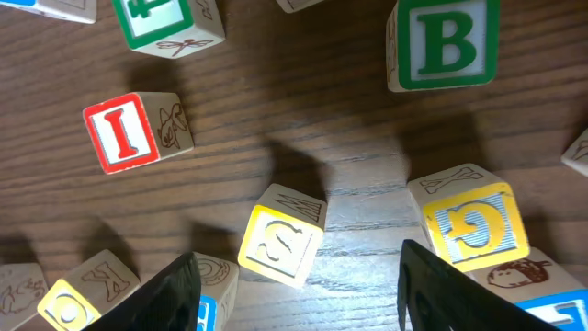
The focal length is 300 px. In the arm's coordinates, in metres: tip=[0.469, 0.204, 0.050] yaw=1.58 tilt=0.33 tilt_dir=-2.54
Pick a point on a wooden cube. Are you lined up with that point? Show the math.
Wooden cube: pixel (462, 197)
Going straight down, the gripper lands at: (303, 241)
Error right in the image ≈ 0.057 m
Error up in the image ≈ 0.021 m
Image right, in the arm's axes = (cos(yaw), sin(yaw)) = (cos(1.58), sin(1.58)) = (-0.009, 1.000)
Image up, in the arm's axes = (-sin(yaw), cos(yaw)) = (-1.000, -0.009)
Move = error right × image right + error up × image up = 0.057 × (-0.009, 1.000) + 0.021 × (-1.000, -0.009) = (-0.022, 0.057) m
New position = tip + move = (0.469, 0.204) + (-0.022, 0.057) = (0.447, 0.261) m
Distance to move = √((-0.022)² + 0.057²) = 0.061 m
Lined up (within 0.02 m)? 0.061 ≥ 0.02, so no
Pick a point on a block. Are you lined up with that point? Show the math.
Block: pixel (138, 127)
Going straight down, the gripper lands at: (303, 241)
Error right in the image ≈ -0.069 m
Error up in the image ≈ 0.045 m
Image right, in the arm's axes = (cos(yaw), sin(yaw)) = (cos(1.58), sin(1.58)) = (-0.009, 1.000)
Image up, in the arm's axes = (-sin(yaw), cos(yaw)) = (-1.000, -0.009)
Move = error right × image right + error up × image up = -0.069 × (-0.009, 1.000) + 0.045 × (-1.000, -0.009) = (-0.044, -0.069) m
New position = tip + move = (0.469, 0.204) + (-0.044, -0.069) = (0.425, 0.135) m
Distance to move = √((-0.044)² + (-0.069)²) = 0.082 m
Lined up (within 0.02 m)? 0.082 ≥ 0.02, so no
